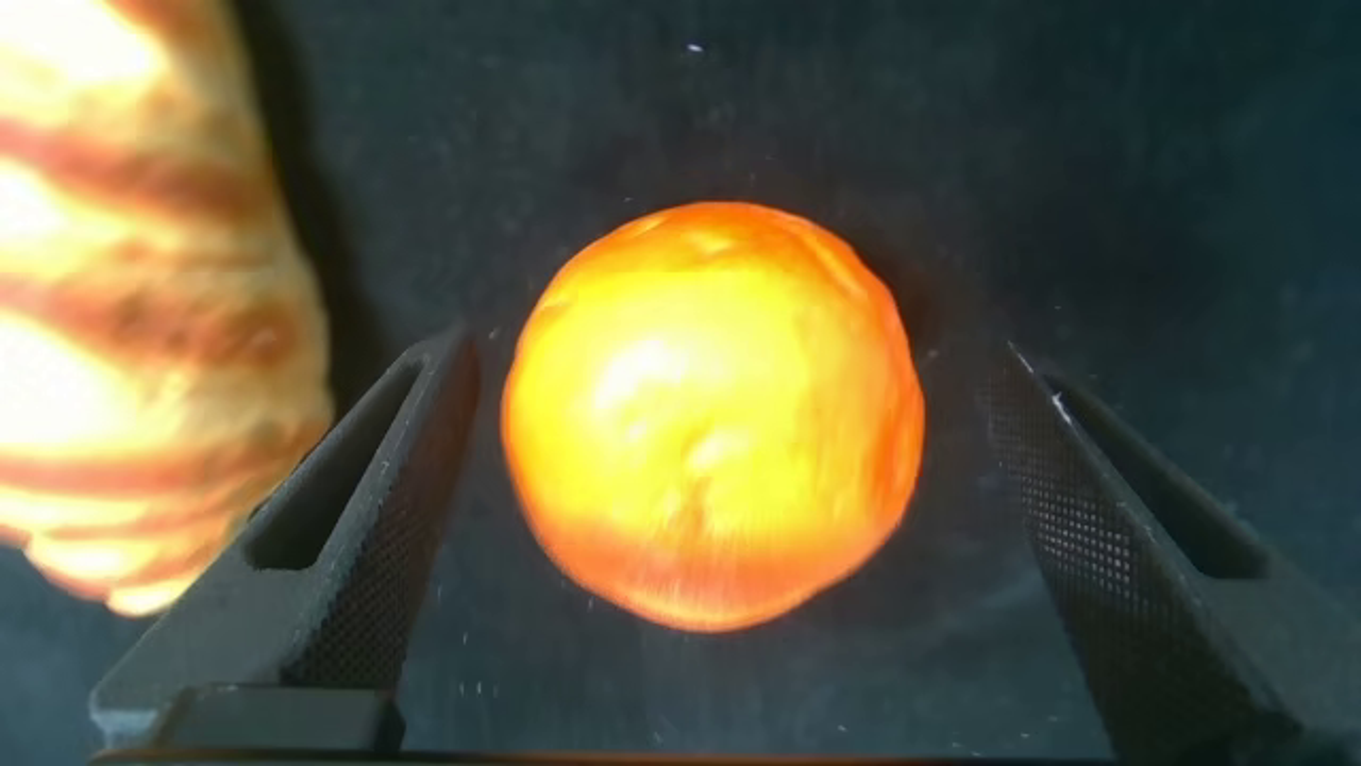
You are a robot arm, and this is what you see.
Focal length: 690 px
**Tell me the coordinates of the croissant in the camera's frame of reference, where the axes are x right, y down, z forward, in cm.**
(-9.3, 0.2, 12.4)

